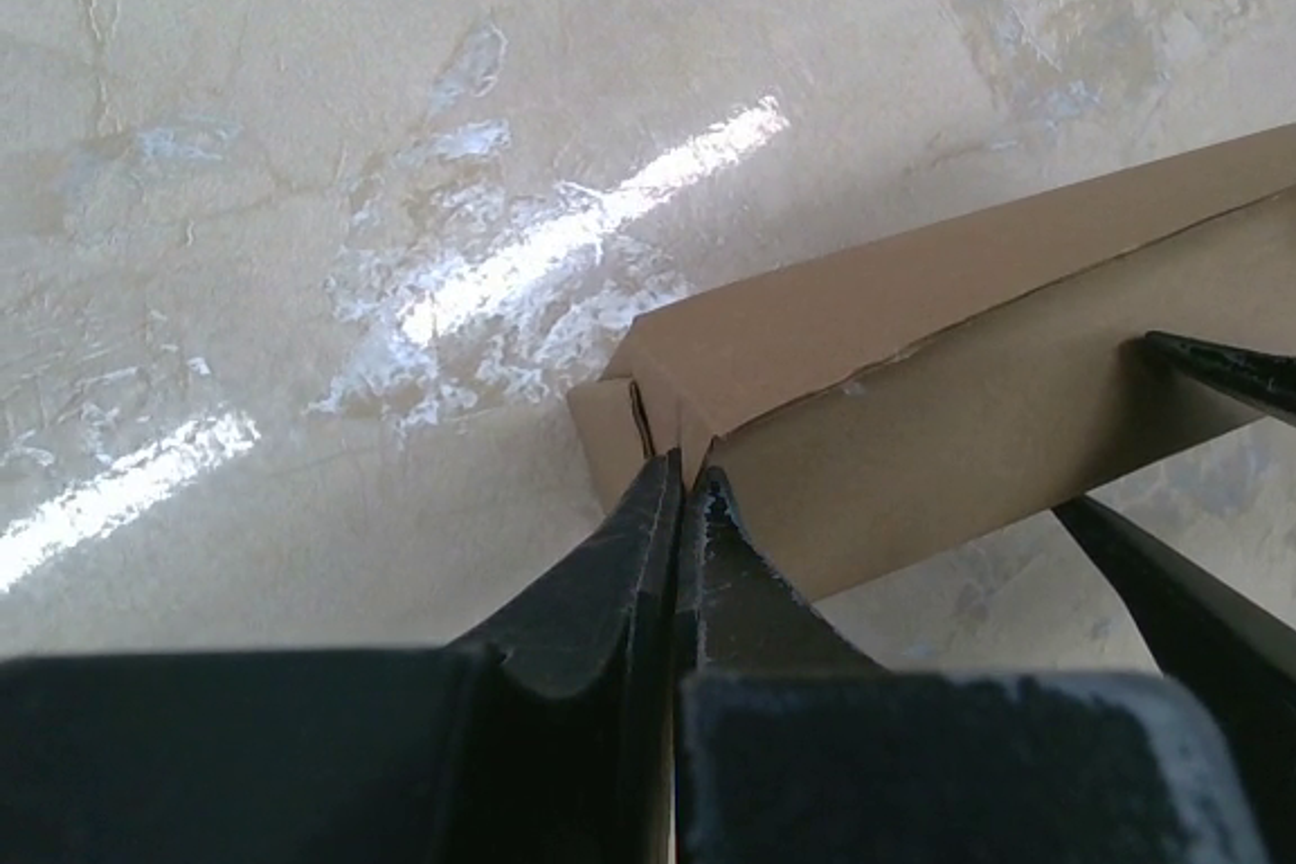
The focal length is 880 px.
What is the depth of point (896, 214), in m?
0.281
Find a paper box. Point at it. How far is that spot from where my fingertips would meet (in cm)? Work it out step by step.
Where the fingertips would meet: pixel (685, 483), depth ≈ 14.8 cm
Paper box: pixel (907, 392), depth ≈ 17.8 cm
Ahead = object depth - fingertip depth = 17.8 - 14.8 = 3.0 cm
Right of the fingertips ≈ 4.3 cm
Down from the fingertips ≈ -1.3 cm
Total distance = √(ahead² + right² + down²) = √(3.0² + 4.3² + (-1.3)²) = 5.4 cm
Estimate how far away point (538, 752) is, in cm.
4.6
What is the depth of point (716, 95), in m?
0.266
